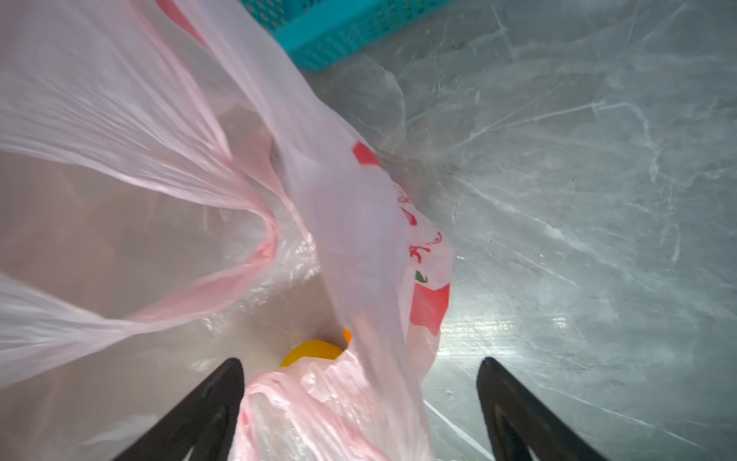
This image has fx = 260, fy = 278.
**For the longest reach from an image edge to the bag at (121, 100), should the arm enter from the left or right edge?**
right

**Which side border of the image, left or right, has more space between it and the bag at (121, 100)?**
right

